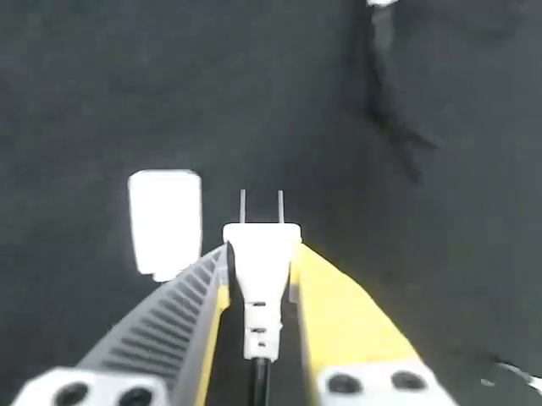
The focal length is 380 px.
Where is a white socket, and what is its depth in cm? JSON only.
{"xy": [165, 222], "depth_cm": 19.6}
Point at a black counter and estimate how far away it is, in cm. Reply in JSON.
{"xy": [85, 94], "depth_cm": 18.5}
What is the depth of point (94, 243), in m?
0.198
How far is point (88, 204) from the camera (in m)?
0.194
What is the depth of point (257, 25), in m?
0.210
